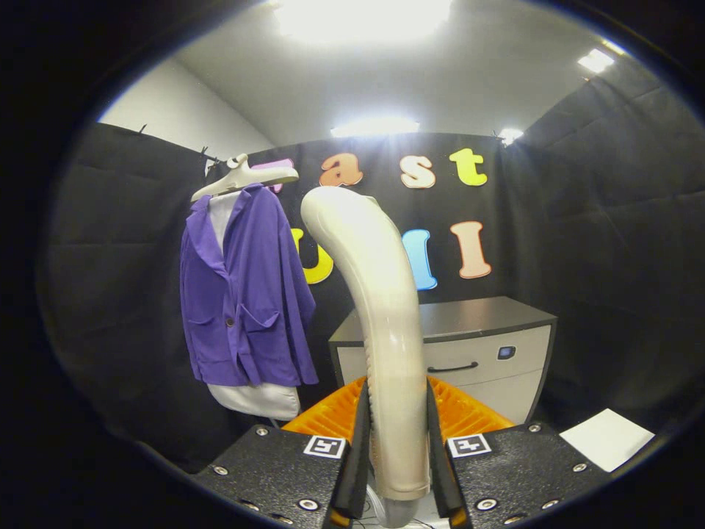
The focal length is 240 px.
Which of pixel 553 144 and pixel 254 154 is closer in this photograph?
pixel 553 144

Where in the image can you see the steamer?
(378, 308)

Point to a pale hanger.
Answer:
(246, 175)

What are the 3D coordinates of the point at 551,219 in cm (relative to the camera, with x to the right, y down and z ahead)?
(75.6, -21.8, 68.7)

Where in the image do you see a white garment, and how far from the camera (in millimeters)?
(254, 401), 516 millimeters

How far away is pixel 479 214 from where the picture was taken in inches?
40.67

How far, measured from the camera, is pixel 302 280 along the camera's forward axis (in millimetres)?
604

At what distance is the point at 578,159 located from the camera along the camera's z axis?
1.481 ft

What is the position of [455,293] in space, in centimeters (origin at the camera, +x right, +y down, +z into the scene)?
(46.2, 15.0, 100.7)

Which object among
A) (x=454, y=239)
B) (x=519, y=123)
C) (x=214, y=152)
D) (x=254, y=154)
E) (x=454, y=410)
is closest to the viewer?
(x=454, y=410)

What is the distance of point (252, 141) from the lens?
2613 mm

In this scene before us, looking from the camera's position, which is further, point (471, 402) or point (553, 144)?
point (553, 144)

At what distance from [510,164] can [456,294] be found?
2.702ft

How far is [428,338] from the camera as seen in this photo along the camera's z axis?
45.7 centimetres

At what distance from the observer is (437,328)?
1.635 ft

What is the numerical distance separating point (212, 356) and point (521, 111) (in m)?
3.77

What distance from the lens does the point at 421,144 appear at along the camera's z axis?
1.15m

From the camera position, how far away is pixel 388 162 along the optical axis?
1.16m

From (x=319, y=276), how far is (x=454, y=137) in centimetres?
115.6

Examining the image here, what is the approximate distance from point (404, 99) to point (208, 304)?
300.0 cm
